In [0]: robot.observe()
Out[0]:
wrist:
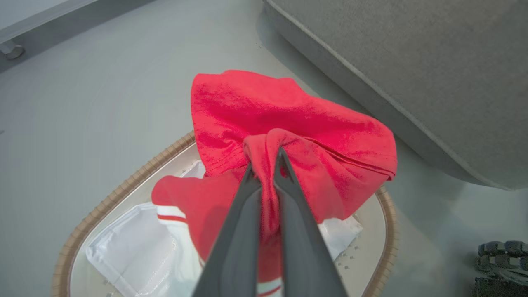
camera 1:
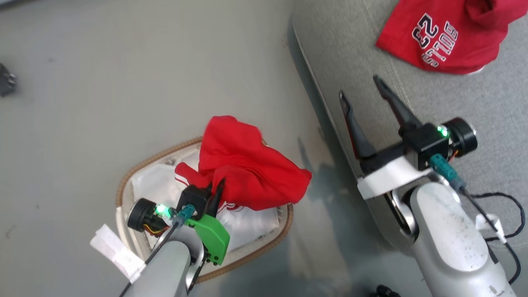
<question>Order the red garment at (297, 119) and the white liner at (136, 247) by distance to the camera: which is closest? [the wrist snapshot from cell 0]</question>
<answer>the red garment</answer>
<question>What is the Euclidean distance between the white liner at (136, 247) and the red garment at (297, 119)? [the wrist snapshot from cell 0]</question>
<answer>242 mm</answer>
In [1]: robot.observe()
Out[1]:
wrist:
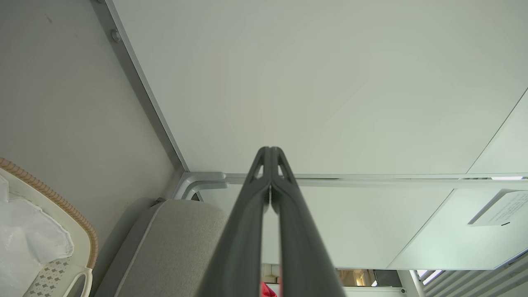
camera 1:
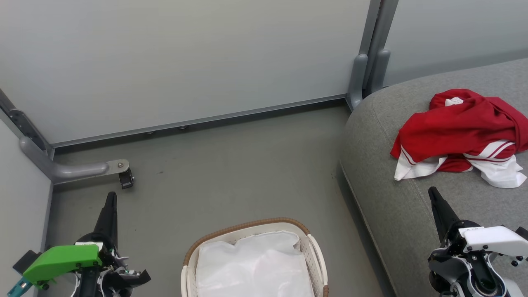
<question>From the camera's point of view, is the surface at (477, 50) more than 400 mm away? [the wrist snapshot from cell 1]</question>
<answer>yes</answer>
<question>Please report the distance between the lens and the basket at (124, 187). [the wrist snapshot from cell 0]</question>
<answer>212 mm</answer>
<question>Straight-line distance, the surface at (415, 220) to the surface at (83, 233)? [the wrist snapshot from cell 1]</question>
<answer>1296 mm</answer>
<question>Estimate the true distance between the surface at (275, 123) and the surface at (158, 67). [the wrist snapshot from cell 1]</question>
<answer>417 mm</answer>
